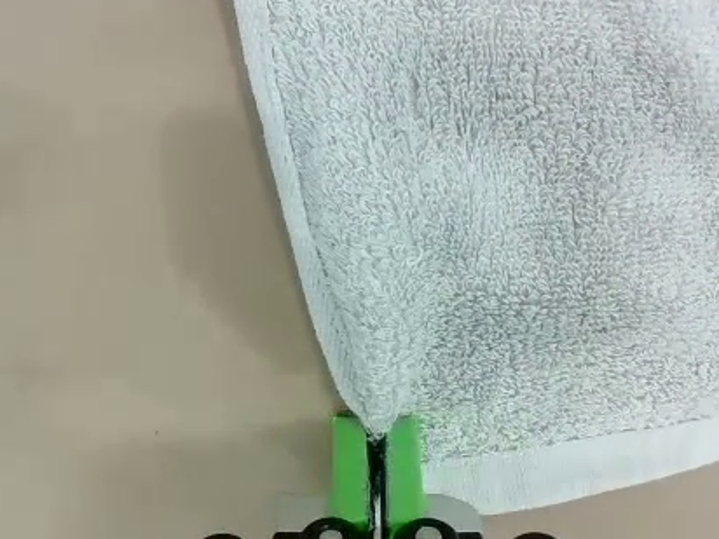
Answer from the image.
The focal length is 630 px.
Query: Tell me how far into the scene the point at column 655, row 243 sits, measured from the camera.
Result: roughly 14.1 cm
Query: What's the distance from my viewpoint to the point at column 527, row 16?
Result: roughly 12.0 cm
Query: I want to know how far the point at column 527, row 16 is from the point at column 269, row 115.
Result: roughly 5.7 cm
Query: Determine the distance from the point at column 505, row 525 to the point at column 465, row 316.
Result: roughly 6.9 cm
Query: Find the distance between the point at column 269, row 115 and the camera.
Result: roughly 12.4 cm
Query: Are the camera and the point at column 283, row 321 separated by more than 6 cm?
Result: yes
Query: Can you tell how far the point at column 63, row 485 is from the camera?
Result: roughly 15.6 cm
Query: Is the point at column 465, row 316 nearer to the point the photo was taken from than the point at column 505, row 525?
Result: yes
